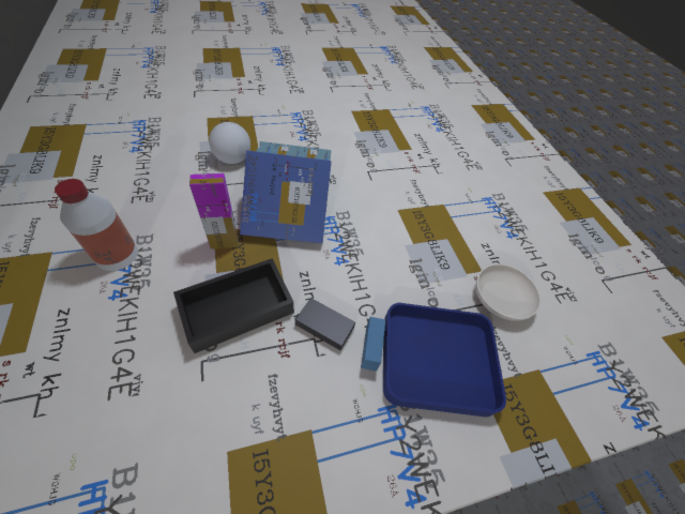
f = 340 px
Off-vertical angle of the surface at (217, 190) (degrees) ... 0
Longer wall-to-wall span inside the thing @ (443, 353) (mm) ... 145
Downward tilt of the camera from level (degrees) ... 53
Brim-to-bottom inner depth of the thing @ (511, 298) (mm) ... 23
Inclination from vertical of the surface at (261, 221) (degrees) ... 47
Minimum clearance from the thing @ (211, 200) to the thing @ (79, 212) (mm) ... 106
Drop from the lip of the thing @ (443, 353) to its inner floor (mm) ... 21
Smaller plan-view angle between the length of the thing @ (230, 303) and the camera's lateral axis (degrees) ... 28
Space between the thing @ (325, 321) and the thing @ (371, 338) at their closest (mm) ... 17
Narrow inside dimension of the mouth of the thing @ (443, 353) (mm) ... 128
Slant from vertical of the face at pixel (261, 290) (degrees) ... 90
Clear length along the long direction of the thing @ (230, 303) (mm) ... 126
